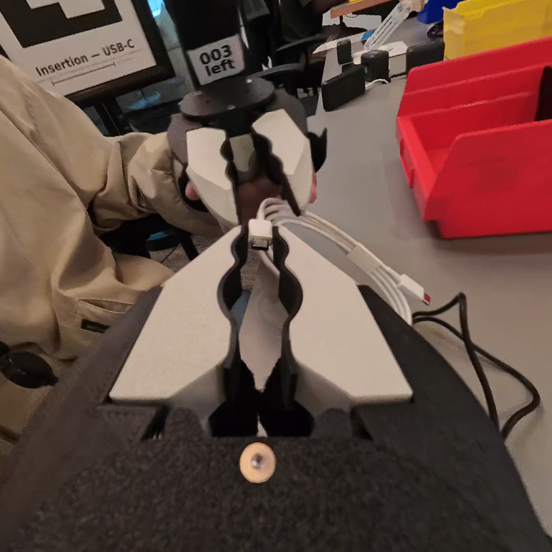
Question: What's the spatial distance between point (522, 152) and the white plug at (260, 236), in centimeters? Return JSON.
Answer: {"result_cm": 20}

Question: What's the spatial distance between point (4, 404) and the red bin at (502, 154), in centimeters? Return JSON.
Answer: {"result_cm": 43}

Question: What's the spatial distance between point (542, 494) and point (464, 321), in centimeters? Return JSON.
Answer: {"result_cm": 9}

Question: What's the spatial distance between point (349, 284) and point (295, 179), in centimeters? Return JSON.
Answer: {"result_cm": 9}

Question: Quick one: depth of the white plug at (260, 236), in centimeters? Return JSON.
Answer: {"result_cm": 14}

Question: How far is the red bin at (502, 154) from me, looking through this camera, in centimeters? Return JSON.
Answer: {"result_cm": 21}

